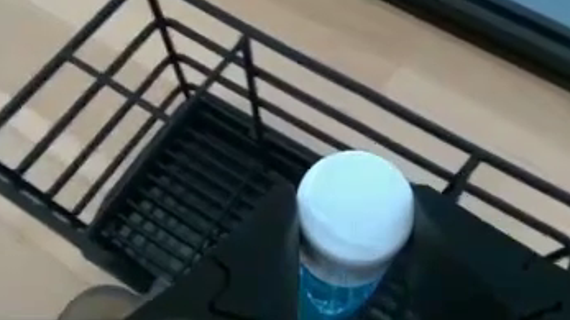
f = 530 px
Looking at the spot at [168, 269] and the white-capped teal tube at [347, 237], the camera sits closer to the white-capped teal tube at [347, 237].
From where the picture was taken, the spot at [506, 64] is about 0.260 m away.
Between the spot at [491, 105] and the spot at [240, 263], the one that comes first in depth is the spot at [240, 263].
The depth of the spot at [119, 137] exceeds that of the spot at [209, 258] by 0.174 m.
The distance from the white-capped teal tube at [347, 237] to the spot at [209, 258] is 0.032 m.
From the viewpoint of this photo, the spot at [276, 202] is 0.095 m away.
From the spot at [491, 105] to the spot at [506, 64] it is 0.026 m.
